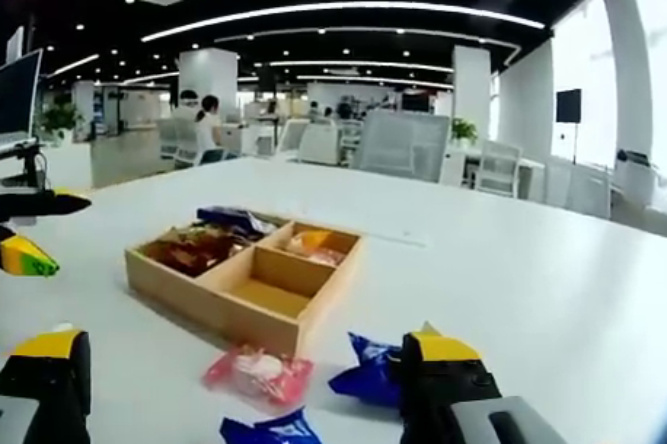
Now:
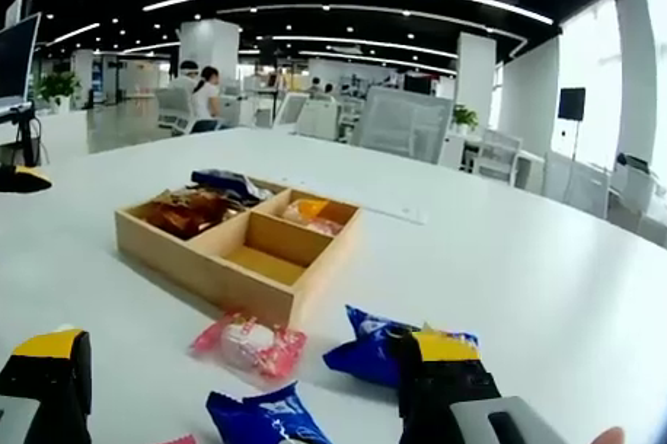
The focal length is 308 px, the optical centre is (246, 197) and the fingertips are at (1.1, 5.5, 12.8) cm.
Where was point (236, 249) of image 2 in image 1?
[243, 284]
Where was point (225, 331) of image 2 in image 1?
[235, 362]
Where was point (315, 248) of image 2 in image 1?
[318, 279]
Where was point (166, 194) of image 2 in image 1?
[173, 232]
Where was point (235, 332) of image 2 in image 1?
[244, 363]
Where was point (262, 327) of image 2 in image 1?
[270, 357]
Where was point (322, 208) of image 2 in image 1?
[324, 239]
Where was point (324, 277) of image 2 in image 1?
[327, 306]
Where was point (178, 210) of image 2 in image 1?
[186, 248]
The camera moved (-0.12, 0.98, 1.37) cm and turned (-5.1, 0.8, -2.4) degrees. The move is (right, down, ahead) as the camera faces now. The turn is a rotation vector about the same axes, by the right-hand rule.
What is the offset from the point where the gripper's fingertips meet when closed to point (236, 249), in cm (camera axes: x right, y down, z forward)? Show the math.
Same point in image 1: (243, 284)
Lens distortion: small
Without the rotation = (243, 284) rotated by (5.1, -0.8, 2.4) degrees = (236, 255)
Shift in y = 255 - 249 = 6 px, too small to triangulate
Estimated depth ≈ 32.3 cm
Right of the camera = (x - centre x) × depth / focal length = (236 - 246) × 32.3 / 308 = -1.0 cm
Down from the camera = (y - centre y) × depth / focal length = (249 - 197) × 32.3 / 308 = 5.5 cm
Offset = (right, down, depth) - fingertips = (-1.0, 5.5, 32.3) - (1.1, 5.5, 12.8) = (-2.1, 0.0, 19.5) cm
Would closing now pinch that exact spot? no
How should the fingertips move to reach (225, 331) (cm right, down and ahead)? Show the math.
Same point in image 1: (235, 362)
Lens distortion: too large to triangulate
Estimated depth ≈ 20.0 cm
Right of the camera ≈ -1.5 cm
Down from the camera ≈ 9.3 cm
Offset = (right, down, depth) - fingertips = (-1.5, 9.3, 20.0) - (1.1, 5.5, 12.8) = (-2.6, 3.8, 7.2) cm
Would closing now pinch that exact spot? no
